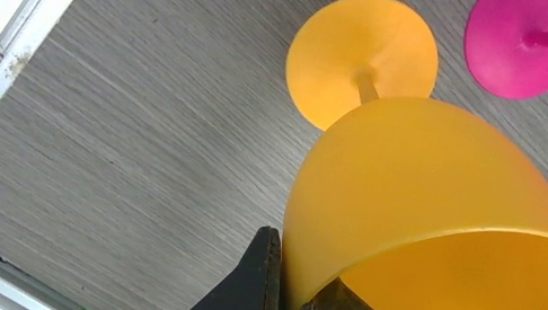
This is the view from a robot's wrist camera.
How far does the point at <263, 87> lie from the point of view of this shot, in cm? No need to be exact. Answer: 29 centimeters
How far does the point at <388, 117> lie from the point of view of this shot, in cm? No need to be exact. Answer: 13 centimeters
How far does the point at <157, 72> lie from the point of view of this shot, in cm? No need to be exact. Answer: 28 centimeters
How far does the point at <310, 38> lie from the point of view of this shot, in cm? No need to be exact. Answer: 23 centimeters
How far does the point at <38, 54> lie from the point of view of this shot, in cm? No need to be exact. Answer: 28 centimeters
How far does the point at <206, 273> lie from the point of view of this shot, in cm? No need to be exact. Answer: 32 centimeters
